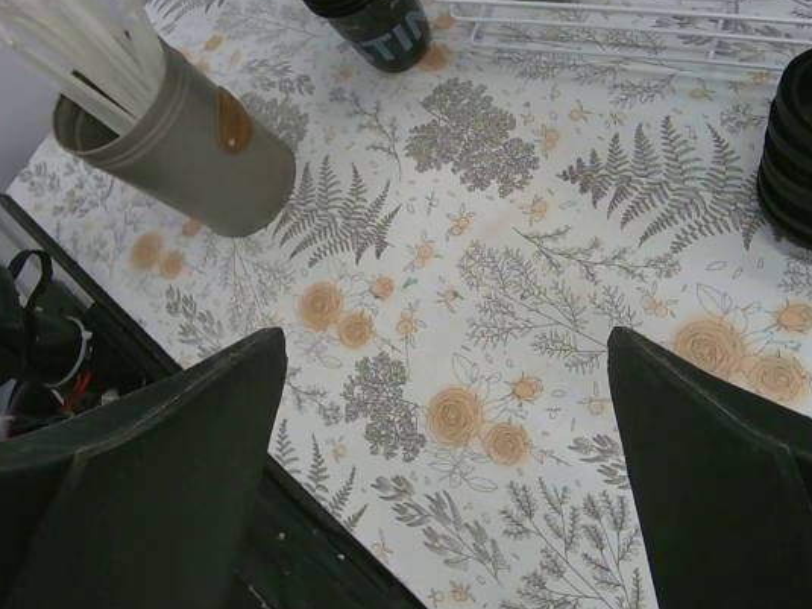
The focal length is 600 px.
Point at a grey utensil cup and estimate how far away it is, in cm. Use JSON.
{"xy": [198, 154], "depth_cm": 44.2}
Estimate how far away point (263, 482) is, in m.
0.453
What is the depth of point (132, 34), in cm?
39.8
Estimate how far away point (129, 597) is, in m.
0.079
